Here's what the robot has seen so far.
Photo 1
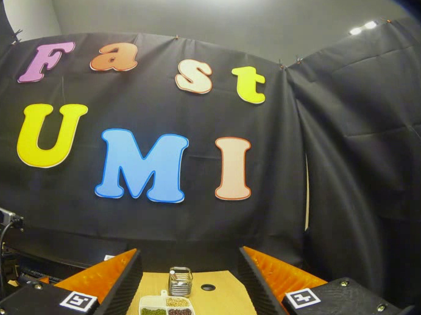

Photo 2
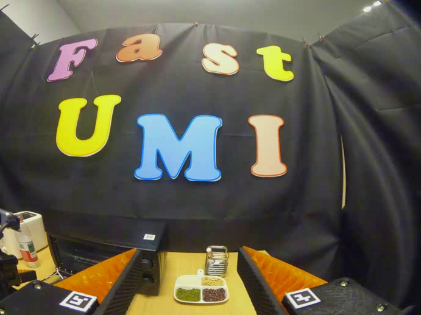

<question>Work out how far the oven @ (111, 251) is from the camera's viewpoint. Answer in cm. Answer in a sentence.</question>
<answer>As far as I can tell, the oven @ (111, 251) is 39.1 centimeters from the camera.</answer>
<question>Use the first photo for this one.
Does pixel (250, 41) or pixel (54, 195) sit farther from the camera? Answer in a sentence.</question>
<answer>Of pixel (250, 41) and pixel (54, 195), the one sitting further away is pixel (250, 41).</answer>
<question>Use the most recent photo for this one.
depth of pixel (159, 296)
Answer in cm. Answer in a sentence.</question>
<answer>The range from the camera to pixel (159, 296) is 39.2 centimeters.</answer>
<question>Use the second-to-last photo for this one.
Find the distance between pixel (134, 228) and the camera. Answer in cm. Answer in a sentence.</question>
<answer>The range from the camera to pixel (134, 228) is 63.5 centimeters.</answer>
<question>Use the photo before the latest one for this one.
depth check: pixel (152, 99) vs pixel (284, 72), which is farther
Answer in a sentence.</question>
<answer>Comparing pixel (284, 72) and pixel (152, 99), the more distant object is pixel (284, 72).</answer>
